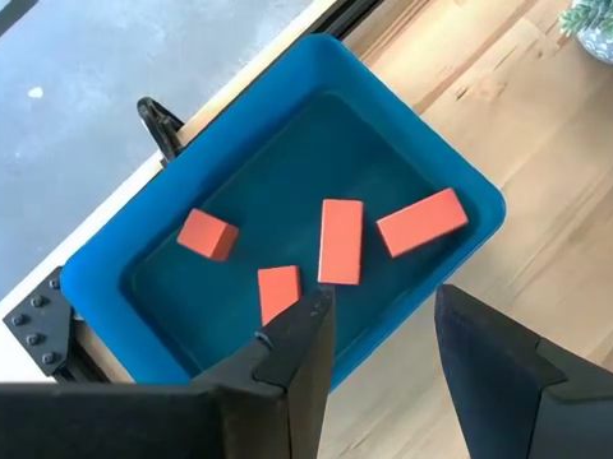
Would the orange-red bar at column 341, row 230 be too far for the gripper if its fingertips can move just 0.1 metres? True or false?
true
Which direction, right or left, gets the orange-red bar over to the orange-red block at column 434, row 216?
right
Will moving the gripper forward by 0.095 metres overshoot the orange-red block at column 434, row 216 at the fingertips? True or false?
false
